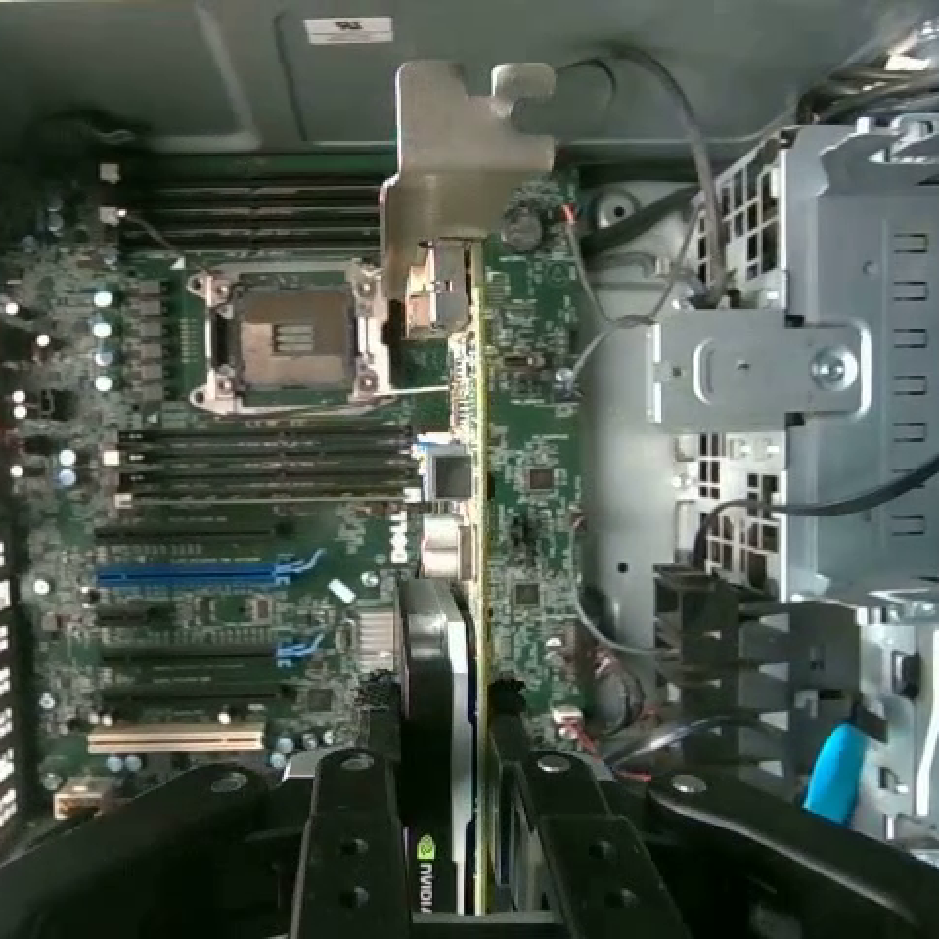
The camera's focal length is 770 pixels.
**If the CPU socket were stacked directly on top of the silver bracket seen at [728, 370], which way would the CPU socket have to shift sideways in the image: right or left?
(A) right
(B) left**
(A) right

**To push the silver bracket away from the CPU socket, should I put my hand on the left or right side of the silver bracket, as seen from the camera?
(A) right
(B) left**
(B) left

